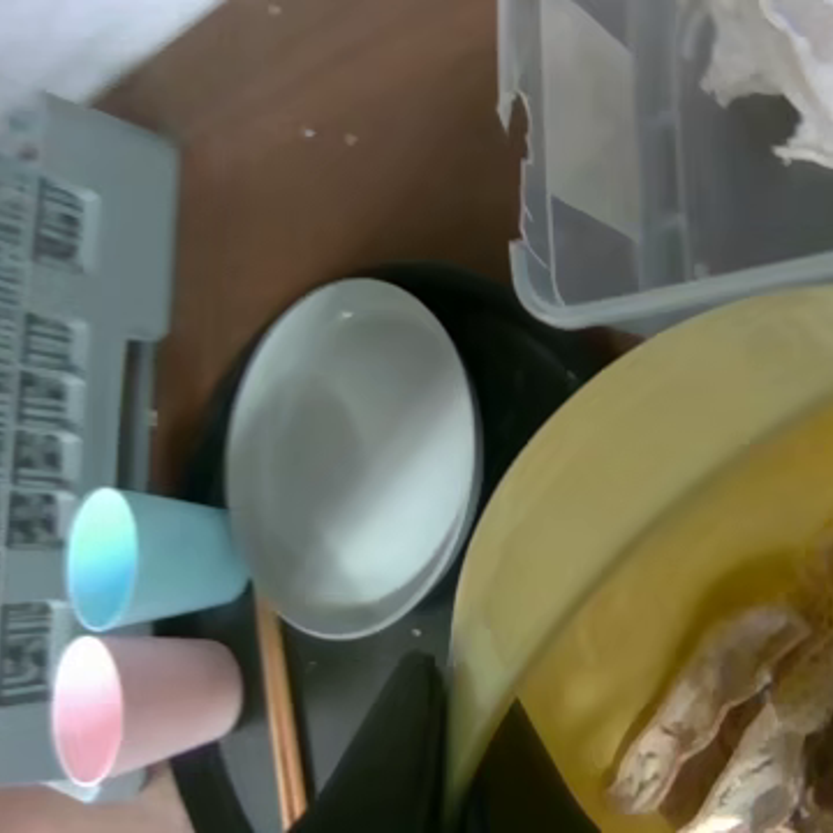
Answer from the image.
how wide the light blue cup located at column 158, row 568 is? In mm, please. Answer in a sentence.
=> The real-world width of the light blue cup located at column 158, row 568 is close to 94 mm.
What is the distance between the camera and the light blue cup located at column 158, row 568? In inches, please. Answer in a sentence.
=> Along the camera's viewing axis, the light blue cup located at column 158, row 568 is 15.8 in out.
